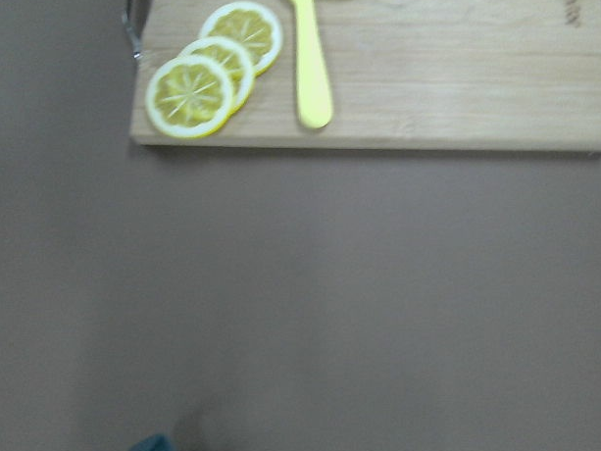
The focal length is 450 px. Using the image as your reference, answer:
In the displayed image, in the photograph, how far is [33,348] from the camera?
0.966 feet

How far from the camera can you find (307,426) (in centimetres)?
28.3

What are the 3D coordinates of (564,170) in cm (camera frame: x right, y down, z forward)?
(18.3, -3.9, 31.6)

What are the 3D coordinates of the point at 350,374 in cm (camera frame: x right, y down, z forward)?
(3.2, 9.4, 28.9)

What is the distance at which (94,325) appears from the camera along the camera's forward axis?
29.7 cm

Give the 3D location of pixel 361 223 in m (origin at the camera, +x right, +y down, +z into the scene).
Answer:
(0.041, -0.002, 0.309)

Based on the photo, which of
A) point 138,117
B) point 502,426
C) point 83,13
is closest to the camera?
point 502,426

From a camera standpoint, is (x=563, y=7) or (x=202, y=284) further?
(x=563, y=7)

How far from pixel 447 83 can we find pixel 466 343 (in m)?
0.174

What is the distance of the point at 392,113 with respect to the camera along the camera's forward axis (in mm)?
307

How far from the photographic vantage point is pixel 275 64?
12.36 inches

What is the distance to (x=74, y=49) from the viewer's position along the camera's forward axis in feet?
1.113

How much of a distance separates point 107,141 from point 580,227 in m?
0.334

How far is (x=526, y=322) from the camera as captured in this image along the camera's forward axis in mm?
295

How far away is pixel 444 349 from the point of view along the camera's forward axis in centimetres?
29.2

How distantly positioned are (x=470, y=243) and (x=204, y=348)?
189mm

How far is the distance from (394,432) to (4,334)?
25.9 cm

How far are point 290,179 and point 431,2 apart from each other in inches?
6.45

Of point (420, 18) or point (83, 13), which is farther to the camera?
point (83, 13)

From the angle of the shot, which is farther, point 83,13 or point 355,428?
point 83,13

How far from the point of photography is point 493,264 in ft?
0.993

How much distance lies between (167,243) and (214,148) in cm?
7.4

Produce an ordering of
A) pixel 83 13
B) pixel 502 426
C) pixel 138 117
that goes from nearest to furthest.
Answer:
pixel 502 426, pixel 138 117, pixel 83 13
